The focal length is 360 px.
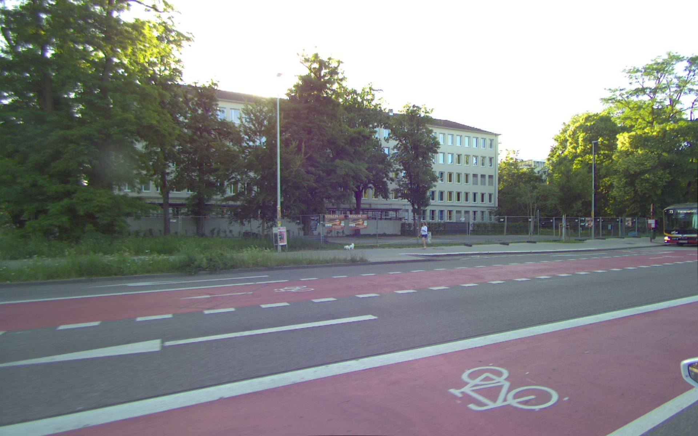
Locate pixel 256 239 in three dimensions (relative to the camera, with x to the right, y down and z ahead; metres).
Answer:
(-4.83, 0.94, 18.19)

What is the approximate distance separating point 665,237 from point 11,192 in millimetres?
41389

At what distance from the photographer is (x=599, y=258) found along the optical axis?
15.4 m

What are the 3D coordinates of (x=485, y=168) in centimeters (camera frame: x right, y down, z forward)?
(2461, -915, 6577)

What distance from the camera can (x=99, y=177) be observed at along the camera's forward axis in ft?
61.6

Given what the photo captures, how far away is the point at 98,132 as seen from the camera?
1590 cm

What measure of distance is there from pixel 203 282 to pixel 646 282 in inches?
442

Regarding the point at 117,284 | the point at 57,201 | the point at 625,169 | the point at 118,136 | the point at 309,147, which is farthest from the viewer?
the point at 625,169

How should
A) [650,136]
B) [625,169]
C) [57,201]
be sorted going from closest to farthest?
[57,201]
[650,136]
[625,169]

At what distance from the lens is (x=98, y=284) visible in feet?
30.2

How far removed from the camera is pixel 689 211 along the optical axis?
27.0 meters

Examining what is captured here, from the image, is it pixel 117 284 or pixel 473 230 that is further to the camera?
pixel 473 230

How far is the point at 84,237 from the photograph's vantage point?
15.4m

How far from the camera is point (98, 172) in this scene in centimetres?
1865

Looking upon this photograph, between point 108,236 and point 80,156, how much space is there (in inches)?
143

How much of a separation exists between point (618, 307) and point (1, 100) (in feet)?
79.0

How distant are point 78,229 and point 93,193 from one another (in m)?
1.68

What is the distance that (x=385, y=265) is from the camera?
43.0 feet

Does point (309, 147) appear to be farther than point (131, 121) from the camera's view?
Yes

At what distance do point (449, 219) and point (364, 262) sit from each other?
3999cm

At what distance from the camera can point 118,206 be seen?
20.4 metres

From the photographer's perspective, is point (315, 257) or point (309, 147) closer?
point (315, 257)

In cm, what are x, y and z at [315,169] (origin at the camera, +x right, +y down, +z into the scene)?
(-258, -352, 2584)
